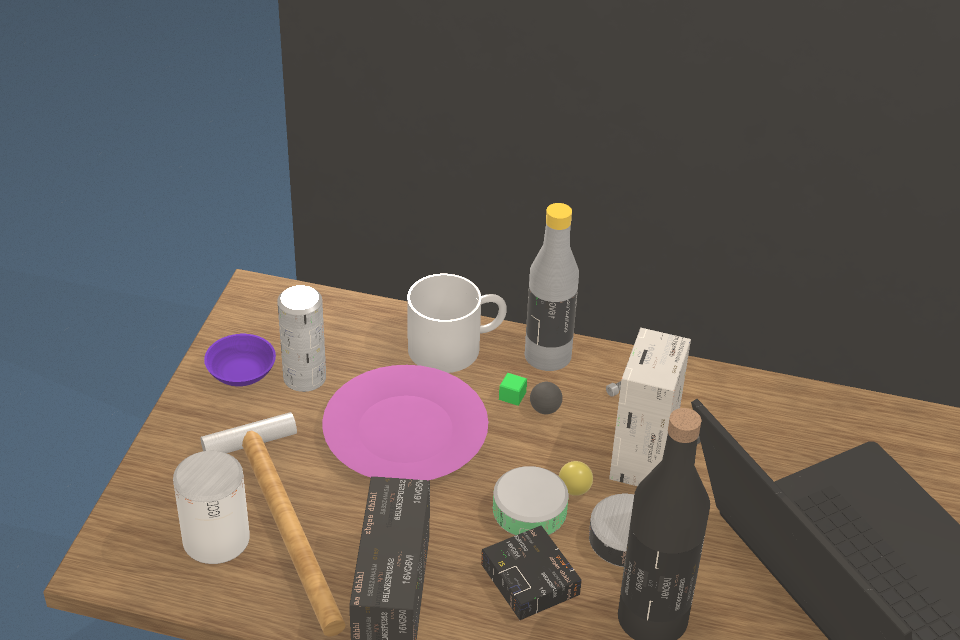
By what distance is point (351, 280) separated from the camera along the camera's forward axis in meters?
2.368

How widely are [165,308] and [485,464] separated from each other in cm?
141.5

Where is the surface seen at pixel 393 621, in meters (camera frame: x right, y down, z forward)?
(-0.087, 0.304, 1.559)

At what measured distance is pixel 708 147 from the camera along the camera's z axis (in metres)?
2.049

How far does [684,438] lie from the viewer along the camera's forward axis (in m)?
1.458

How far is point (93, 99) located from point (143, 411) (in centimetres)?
106.5

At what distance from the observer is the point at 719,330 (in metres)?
2.246

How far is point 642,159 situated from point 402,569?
0.754 meters

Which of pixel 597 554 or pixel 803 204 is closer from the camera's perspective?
pixel 597 554

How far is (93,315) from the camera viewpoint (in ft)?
10.011

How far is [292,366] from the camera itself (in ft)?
6.150

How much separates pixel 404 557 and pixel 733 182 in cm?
76.9

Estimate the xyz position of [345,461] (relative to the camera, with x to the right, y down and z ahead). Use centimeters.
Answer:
(-15.7, 16.5, 179.8)

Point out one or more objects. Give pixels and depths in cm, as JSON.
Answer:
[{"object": "bottle", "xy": [665, 538], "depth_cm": 152.0}, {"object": "bowl", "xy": [240, 359], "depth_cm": 194.0}]

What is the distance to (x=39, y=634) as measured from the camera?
8.117ft

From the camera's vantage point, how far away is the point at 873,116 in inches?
77.03

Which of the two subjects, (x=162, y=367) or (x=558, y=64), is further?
(x=162, y=367)

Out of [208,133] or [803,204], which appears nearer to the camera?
[803,204]
